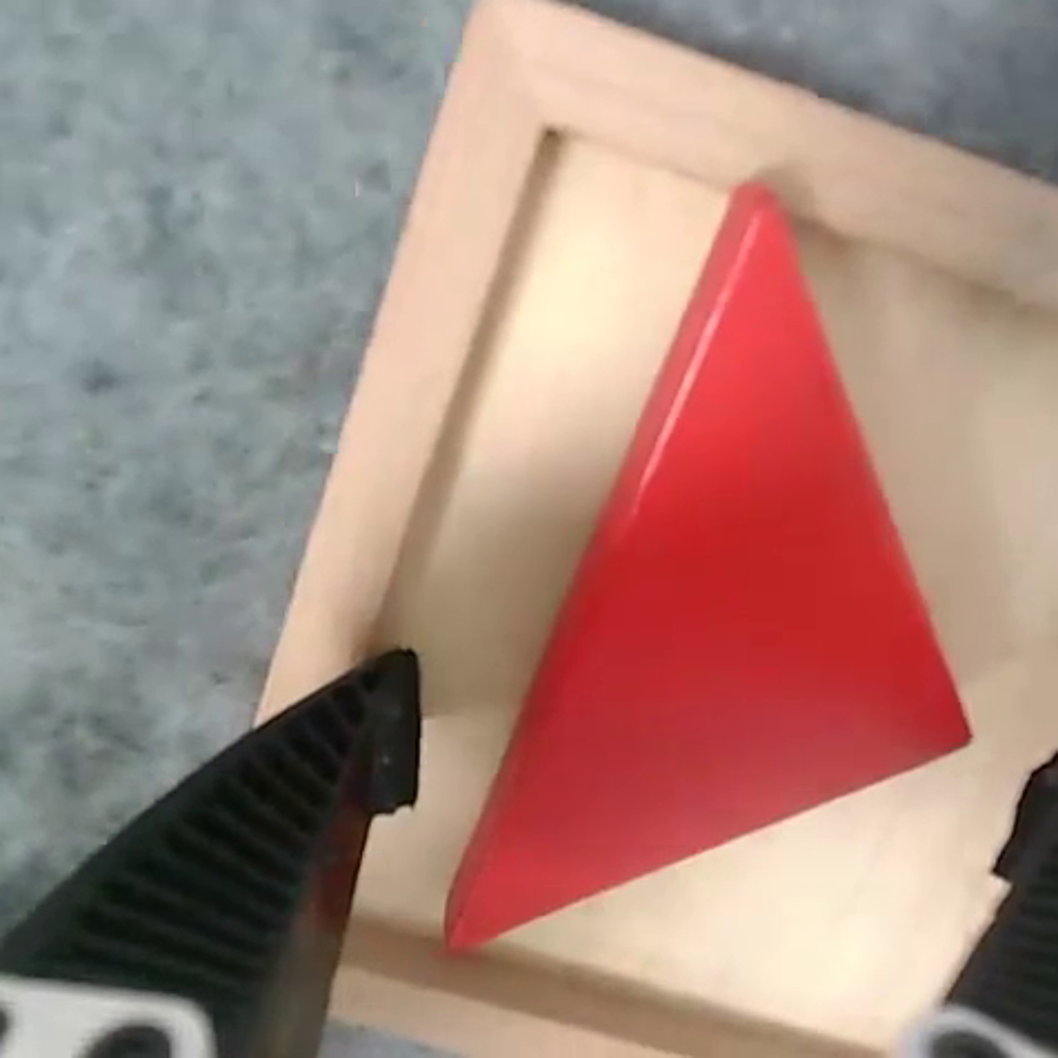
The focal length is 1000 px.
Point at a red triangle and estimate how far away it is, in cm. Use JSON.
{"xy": [752, 636], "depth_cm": 11.5}
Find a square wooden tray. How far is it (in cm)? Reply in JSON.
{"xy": [421, 436], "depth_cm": 11.3}
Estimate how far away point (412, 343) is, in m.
0.11
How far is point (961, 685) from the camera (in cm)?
12.5
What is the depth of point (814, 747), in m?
0.12
